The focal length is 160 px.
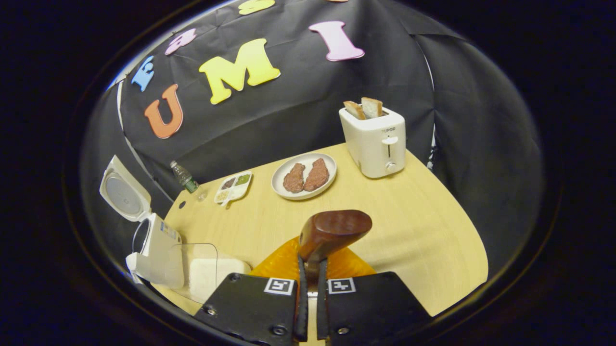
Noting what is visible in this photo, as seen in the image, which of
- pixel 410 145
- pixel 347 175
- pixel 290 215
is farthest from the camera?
pixel 410 145

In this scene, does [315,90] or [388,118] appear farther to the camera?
[315,90]

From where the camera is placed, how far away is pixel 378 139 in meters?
0.309

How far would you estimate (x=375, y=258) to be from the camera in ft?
0.738

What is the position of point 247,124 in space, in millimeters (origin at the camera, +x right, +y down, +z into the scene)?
(-287, -270, 643)

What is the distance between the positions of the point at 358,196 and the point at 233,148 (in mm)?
644

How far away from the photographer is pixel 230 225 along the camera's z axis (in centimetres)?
41.0

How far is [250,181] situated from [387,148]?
491 mm

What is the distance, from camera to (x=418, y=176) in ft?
1.116

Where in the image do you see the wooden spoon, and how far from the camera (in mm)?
(332,230), 66 mm

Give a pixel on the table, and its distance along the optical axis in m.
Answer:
[409,226], 0.251 m

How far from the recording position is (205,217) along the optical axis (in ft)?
1.547

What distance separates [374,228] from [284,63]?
29.07 inches

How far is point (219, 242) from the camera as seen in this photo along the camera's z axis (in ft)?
1.175

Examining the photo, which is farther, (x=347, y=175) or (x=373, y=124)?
(x=347, y=175)

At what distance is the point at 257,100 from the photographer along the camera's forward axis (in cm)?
58.1

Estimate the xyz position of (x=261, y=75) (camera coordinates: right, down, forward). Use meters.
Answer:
(-0.208, -0.494, 0.513)

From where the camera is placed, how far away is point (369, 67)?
1.618 ft

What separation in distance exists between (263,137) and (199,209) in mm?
477
